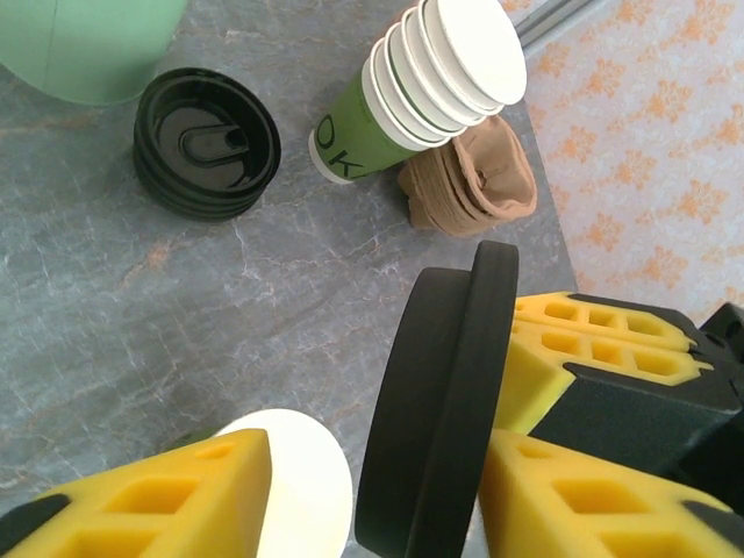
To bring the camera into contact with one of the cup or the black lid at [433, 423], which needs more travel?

the cup

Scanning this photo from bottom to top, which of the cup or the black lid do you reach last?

the cup

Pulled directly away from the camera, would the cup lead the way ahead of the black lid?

yes

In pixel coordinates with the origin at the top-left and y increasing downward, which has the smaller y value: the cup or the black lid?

the cup

